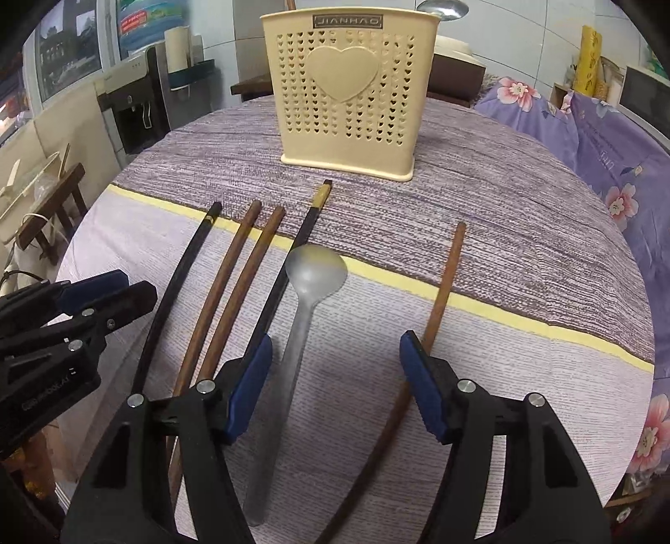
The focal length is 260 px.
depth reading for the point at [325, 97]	17.9cm
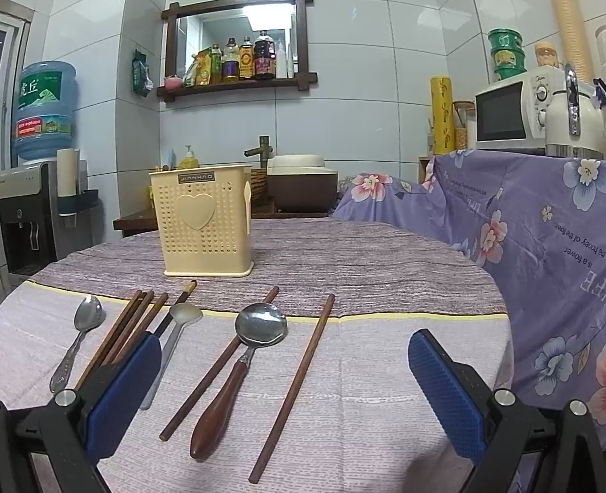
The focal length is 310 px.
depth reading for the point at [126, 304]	32.9cm
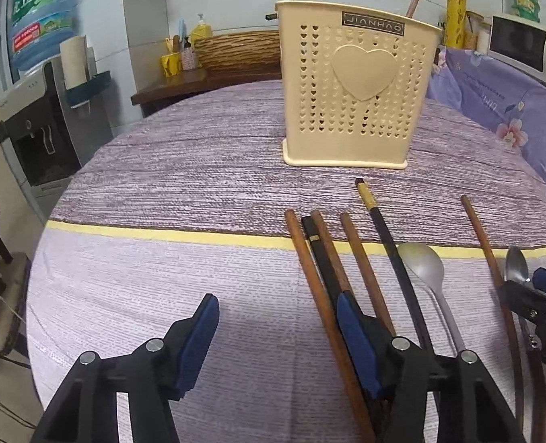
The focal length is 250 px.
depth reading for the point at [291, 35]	14.8cm
